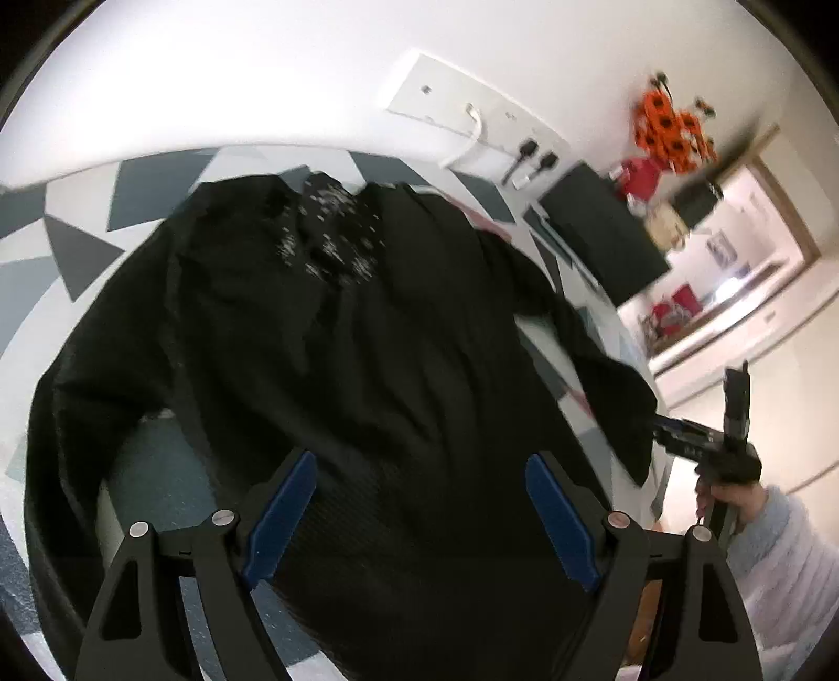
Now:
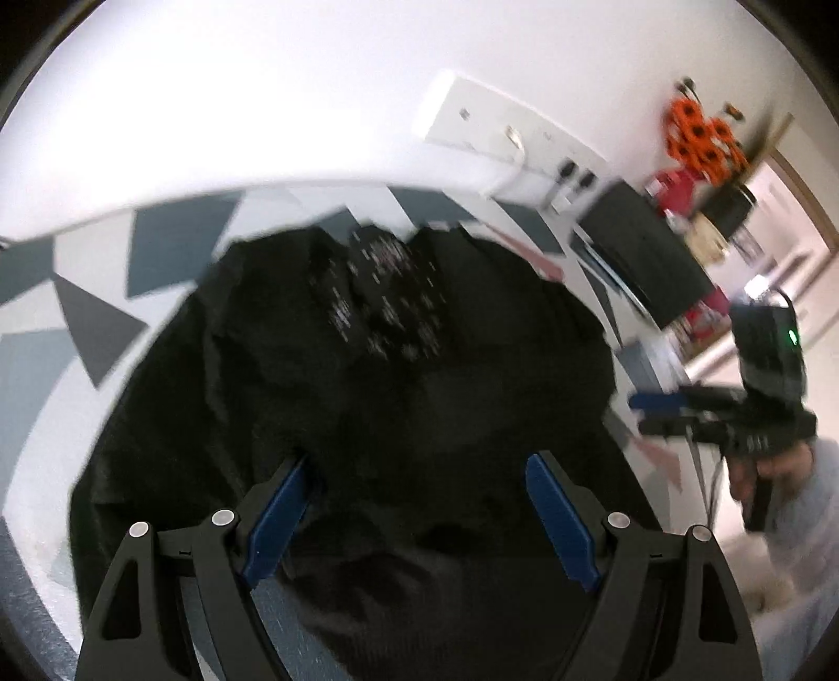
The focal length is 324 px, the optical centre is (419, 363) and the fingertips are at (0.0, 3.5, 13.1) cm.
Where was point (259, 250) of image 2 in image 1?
[224, 189]
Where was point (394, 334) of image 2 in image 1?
[332, 265]
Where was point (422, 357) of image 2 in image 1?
[355, 283]
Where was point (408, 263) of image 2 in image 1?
[351, 208]
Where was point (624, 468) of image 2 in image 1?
[563, 423]
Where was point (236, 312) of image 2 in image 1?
[198, 238]
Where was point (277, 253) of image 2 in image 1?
[238, 193]
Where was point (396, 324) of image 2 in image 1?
[334, 255]
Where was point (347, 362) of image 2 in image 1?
[284, 277]
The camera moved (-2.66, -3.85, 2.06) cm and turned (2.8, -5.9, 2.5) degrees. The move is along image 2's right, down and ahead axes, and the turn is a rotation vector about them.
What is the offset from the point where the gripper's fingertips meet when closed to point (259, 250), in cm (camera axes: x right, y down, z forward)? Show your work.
Match in image 1: (224, 189)
Lens distortion: too large to triangulate
Depth: about 17.9 cm
Right of the camera: about -10.2 cm
Down from the camera: about -7.2 cm
Offset = (right, down, depth) - fingertips = (-10.2, -7.2, 17.9) - (0.0, 3.5, 13.1) = (-10.2, -10.7, 4.8) cm
Between the fingers? no
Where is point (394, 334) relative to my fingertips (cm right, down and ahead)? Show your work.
Match in image 1: (332, 265)
Lens distortion: too large to triangulate
Depth: about 19.4 cm
Right of the camera = (x - centre x) * depth / focal length = (394 - 419) * 19.4 / 324 = -1.5 cm
Down from the camera = (y - centre y) * depth / focal length = (334 - 363) * 19.4 / 324 = -1.7 cm
Offset = (right, down, depth) - fingertips = (-1.5, -1.7, 19.4) - (0.0, 3.5, 13.1) = (-1.5, -5.2, 6.3) cm
Between the fingers? no
